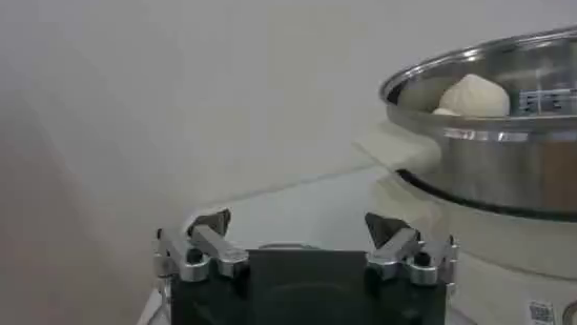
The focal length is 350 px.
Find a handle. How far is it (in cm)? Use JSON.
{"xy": [402, 149], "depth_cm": 27.9}
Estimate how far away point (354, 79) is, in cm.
63.1
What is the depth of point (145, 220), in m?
0.736
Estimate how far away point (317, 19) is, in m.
0.596
